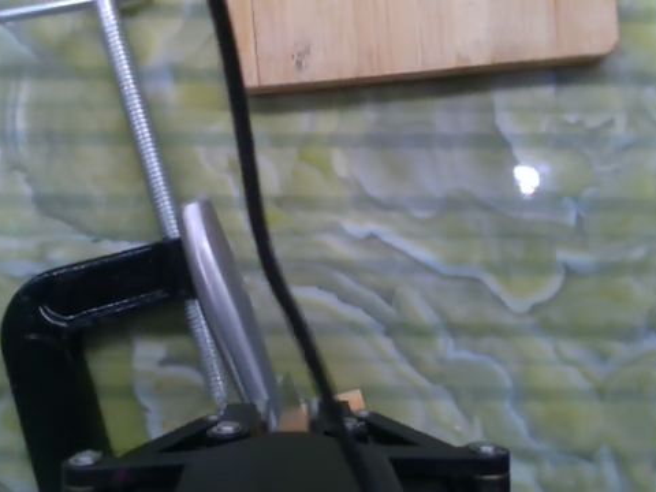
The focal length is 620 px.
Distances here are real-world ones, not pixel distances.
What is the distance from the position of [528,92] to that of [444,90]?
0.052 meters

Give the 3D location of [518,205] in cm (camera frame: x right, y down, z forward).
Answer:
(11.9, -2.5, 39.3)

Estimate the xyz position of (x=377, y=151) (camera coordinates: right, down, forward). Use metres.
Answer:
(0.031, -0.060, 0.388)

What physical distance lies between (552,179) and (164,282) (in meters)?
0.247

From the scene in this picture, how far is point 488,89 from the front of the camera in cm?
39.0

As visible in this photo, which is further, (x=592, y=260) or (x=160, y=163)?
(x=592, y=260)

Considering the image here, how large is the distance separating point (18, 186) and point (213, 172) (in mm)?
122

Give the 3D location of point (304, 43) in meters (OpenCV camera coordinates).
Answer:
(-0.014, -0.122, 0.369)

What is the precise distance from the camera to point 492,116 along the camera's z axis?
1.282 feet

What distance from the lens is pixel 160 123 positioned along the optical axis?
0.381 metres

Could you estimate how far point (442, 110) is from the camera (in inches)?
15.33

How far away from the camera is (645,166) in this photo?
0.396 meters

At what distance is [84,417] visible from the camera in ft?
1.200

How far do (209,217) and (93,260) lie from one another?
100mm

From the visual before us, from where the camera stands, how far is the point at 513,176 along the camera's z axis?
392mm

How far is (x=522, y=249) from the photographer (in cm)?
39.3

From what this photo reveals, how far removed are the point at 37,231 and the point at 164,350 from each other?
108 millimetres

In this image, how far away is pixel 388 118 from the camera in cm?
38.8

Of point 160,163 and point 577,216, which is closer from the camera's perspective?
point 160,163

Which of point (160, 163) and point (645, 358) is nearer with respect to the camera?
point (160, 163)

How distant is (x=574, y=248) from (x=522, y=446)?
12.8cm
